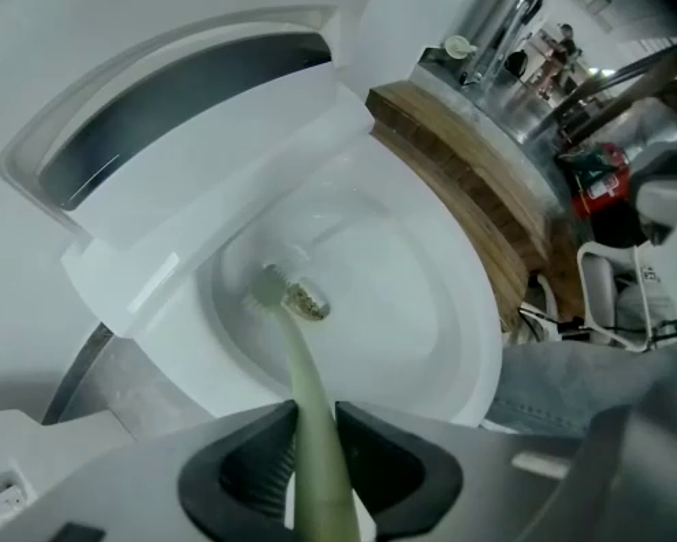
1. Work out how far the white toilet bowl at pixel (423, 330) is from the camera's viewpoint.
Approximately 33.6 centimetres.
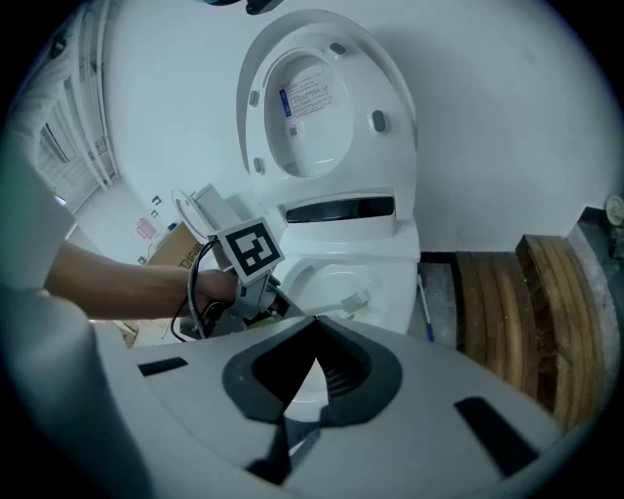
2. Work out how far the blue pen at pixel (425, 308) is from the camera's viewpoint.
Approximately 51.4 centimetres.
